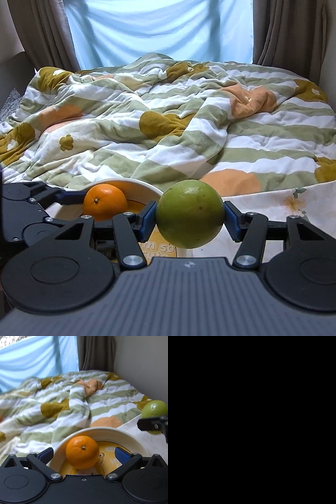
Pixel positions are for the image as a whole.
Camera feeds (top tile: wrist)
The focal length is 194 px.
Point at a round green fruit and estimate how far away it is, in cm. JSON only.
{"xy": [190, 217], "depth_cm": 11.0}
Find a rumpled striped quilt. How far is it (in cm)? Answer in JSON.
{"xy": [186, 129], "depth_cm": 54.9}
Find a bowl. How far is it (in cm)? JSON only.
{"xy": [145, 186], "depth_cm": 23.6}
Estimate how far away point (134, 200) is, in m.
0.25
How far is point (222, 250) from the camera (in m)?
0.21
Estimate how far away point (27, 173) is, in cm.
55.8
